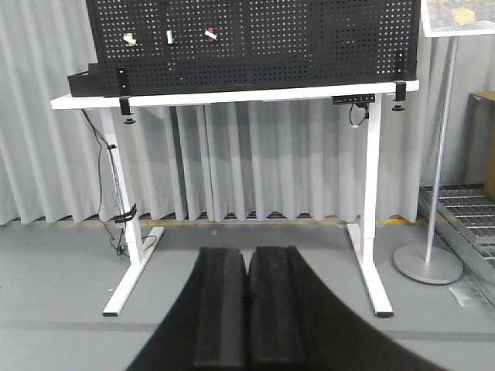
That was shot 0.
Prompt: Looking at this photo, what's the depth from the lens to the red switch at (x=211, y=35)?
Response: I'd estimate 1.15 metres.

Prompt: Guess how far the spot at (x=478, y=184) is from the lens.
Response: I'd say 2.09 metres.

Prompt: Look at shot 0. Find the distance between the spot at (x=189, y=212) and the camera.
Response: That's 2.14 metres.

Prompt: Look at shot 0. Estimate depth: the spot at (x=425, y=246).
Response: 1.79 metres.

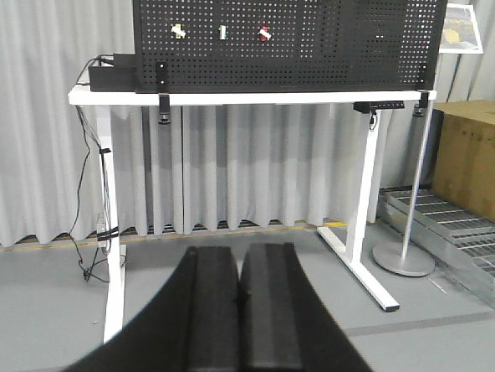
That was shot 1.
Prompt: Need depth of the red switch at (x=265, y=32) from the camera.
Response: Depth: 1.19 metres.

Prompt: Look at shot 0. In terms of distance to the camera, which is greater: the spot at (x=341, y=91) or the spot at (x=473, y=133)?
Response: Farther: the spot at (x=473, y=133)

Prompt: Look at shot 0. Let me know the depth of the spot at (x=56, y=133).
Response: Depth: 2.03 metres.

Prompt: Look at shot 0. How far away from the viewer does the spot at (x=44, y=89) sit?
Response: Its depth is about 1.96 metres.

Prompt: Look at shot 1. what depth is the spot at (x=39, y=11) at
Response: It's roughly 1.64 metres from the lens.

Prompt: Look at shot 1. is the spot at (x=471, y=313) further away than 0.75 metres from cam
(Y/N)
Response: Y

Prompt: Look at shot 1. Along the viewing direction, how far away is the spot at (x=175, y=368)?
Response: The spot at (x=175, y=368) sits about 0.07 metres away.

